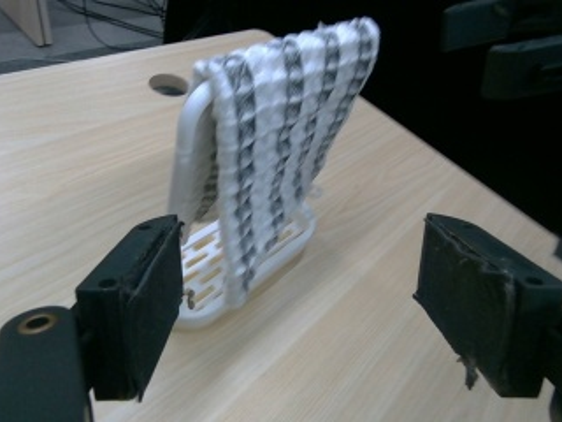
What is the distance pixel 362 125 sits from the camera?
1.728ft

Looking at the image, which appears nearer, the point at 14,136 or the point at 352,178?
the point at 14,136

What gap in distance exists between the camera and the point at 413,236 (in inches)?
16.19

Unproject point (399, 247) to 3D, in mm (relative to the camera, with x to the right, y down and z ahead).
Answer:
(122, 37, 395)

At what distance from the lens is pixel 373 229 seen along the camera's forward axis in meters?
0.400

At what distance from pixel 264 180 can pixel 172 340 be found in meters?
0.148

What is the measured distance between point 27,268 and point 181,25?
4.474 ft

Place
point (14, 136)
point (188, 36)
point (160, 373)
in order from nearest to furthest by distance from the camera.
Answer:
1. point (160, 373)
2. point (14, 136)
3. point (188, 36)

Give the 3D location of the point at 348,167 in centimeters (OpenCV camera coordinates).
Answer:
(8.1, -5.1, 45.7)

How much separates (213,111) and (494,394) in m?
0.321

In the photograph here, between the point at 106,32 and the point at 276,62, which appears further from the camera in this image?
the point at 106,32

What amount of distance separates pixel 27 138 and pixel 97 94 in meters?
0.099

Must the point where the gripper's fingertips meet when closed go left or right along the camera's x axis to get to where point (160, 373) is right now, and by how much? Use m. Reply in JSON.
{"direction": "left", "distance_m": 0.087}

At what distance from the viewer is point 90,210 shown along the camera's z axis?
31.5 cm

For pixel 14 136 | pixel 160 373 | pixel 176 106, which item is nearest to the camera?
pixel 160 373

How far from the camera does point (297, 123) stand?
0.196 metres

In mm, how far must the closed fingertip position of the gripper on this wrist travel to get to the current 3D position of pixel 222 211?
66

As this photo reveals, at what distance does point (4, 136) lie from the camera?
1.118ft

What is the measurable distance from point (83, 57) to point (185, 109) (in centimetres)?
164.1

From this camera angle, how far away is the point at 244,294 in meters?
0.207

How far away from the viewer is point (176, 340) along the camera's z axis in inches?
10.48

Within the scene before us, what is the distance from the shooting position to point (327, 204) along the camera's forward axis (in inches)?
15.89

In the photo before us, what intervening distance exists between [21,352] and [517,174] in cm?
108.4

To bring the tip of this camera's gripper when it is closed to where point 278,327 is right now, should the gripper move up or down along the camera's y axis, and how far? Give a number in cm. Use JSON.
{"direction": "down", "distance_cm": 8.4}

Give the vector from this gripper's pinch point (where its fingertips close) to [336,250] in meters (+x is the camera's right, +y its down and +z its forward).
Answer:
(0.045, 0.031, 0.253)

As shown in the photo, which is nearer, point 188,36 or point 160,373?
point 160,373

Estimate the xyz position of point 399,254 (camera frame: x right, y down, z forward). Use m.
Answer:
(0.120, 0.044, 0.388)
